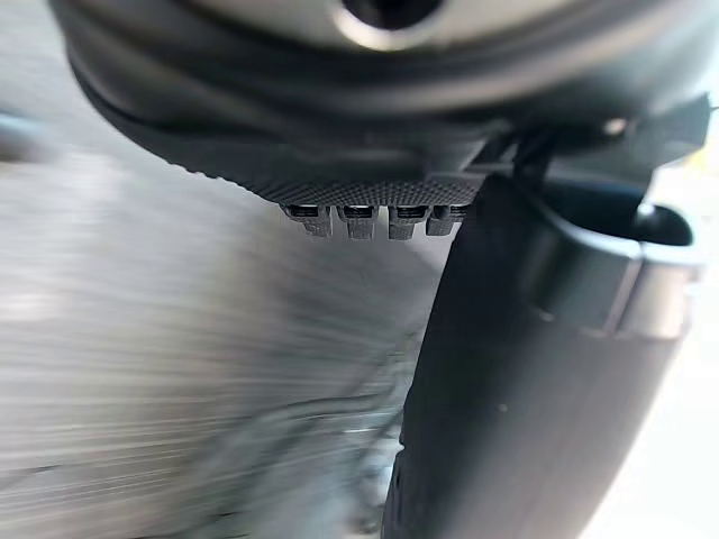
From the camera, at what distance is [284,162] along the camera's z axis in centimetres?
6.1

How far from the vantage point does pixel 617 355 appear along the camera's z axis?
0.04 m

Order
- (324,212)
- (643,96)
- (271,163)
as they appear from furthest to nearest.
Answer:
(324,212)
(271,163)
(643,96)

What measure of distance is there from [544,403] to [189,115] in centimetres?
6.6

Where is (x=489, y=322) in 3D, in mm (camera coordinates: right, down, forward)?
(20, 6, 57)

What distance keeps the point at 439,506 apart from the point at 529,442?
0.103ft

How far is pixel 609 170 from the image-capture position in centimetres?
3.9

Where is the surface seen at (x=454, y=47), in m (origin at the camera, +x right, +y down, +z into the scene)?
(0.009, -0.027, 0.037)

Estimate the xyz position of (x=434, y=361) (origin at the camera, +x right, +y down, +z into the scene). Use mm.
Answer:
(13, 16, 74)

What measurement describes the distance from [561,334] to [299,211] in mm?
92

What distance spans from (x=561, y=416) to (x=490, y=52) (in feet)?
0.17

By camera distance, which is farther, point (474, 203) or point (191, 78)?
point (474, 203)

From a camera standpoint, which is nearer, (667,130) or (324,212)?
(667,130)

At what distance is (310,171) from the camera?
67 mm

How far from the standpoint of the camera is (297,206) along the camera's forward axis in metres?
0.10

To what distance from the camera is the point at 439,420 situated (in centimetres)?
7.1

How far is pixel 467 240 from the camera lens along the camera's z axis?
0.213 feet

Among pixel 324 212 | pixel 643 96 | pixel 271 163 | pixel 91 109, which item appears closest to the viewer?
pixel 643 96

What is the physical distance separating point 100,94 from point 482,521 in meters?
0.10

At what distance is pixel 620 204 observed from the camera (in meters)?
0.04

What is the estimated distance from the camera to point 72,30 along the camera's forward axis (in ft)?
0.12

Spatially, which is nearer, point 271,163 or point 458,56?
point 458,56
